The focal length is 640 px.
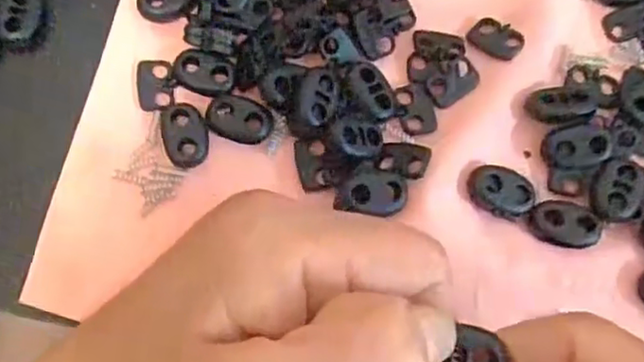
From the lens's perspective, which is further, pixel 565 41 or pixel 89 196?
pixel 565 41

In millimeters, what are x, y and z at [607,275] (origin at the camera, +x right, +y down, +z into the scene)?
(91, 30, 216)

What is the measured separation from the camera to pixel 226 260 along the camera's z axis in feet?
0.435

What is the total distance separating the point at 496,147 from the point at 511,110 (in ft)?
0.049

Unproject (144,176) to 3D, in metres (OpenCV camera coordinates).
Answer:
(-0.058, -0.002, 0.204)

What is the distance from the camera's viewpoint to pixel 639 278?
21.6 cm

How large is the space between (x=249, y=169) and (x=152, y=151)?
32mm

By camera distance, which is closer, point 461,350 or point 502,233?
point 461,350

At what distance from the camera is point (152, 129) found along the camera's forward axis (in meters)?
0.209

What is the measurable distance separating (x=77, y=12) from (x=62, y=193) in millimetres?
68

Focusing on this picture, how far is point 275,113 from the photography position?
21.4cm

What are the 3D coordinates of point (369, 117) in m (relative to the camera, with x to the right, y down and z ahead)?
(0.015, -0.021, 0.214)

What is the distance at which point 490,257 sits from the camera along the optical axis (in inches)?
8.28

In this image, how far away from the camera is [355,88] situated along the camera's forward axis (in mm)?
215

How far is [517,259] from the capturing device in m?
0.213

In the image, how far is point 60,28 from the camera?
0.217 metres

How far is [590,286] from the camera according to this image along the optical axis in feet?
0.706

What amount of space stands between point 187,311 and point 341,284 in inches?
1.28

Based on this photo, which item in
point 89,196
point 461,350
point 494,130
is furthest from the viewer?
point 494,130

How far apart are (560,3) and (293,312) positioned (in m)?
0.170

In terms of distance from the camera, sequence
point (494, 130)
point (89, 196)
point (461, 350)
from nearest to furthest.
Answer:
1. point (461, 350)
2. point (89, 196)
3. point (494, 130)

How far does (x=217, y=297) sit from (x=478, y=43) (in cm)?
14.6

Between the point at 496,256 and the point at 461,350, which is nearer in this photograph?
the point at 461,350
